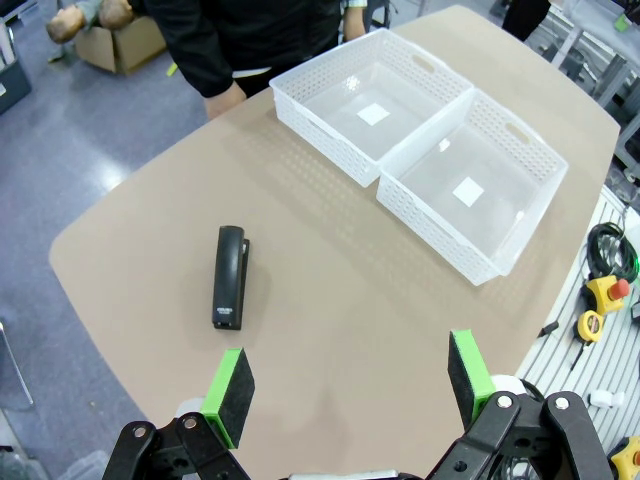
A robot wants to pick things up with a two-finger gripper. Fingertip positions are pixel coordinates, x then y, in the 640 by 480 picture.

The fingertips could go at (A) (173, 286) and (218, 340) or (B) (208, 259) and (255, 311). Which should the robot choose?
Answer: B

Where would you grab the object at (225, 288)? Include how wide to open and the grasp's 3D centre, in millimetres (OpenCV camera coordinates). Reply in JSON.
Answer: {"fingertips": [[210, 280], [251, 282]], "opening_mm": 50, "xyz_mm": [-107, 42, 419]}

